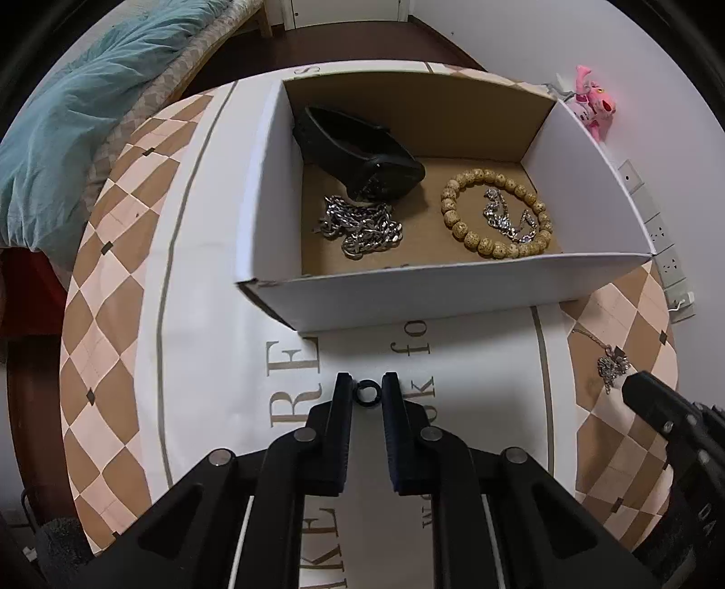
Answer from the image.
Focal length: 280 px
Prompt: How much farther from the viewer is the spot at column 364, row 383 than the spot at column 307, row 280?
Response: 6.0 cm

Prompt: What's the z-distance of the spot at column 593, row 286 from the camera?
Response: 11.6 cm

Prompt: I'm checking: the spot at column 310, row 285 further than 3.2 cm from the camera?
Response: Yes

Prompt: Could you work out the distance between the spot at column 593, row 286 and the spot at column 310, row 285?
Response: 14.9 cm

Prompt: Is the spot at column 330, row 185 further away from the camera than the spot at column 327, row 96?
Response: Yes

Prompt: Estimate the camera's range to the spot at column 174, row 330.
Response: 13.8 cm

